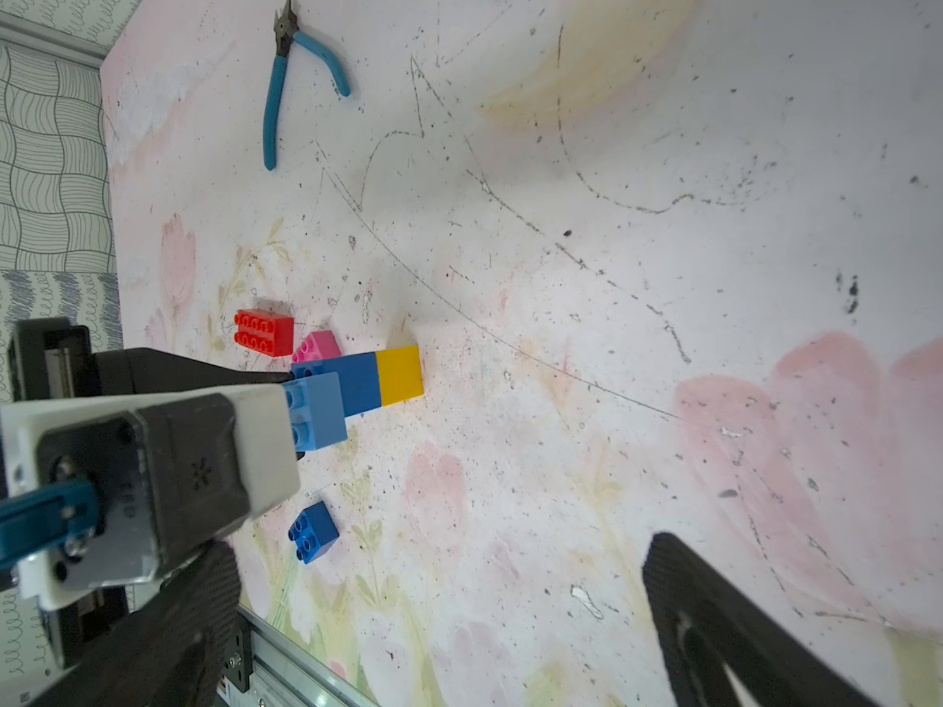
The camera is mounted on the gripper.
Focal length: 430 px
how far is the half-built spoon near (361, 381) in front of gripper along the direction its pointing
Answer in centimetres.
~14.3 cm.
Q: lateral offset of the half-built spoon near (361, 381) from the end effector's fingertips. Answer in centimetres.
4.5 cm left.
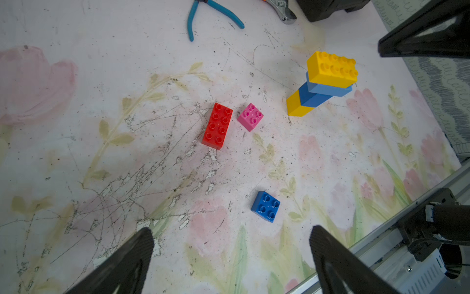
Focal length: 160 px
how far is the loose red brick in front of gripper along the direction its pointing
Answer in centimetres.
~17.8 cm.
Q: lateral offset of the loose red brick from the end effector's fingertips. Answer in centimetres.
2.1 cm left.
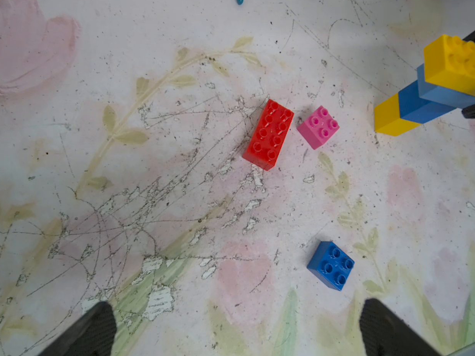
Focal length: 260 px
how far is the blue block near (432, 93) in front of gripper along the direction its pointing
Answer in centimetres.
~18.2 cm.
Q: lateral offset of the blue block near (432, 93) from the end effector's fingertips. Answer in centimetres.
18.2 cm right.
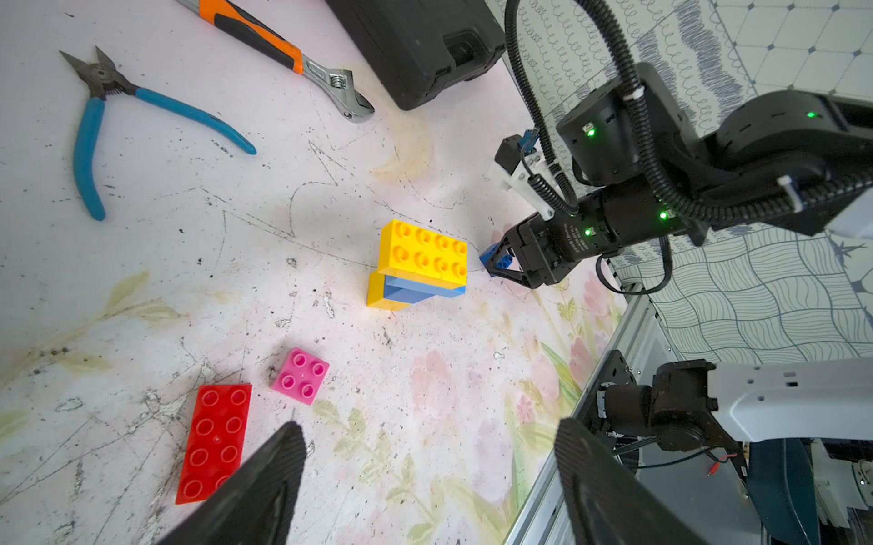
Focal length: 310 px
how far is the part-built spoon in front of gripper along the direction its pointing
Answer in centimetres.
~12.3 cm.
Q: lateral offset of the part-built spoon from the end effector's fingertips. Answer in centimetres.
0.5 cm left.
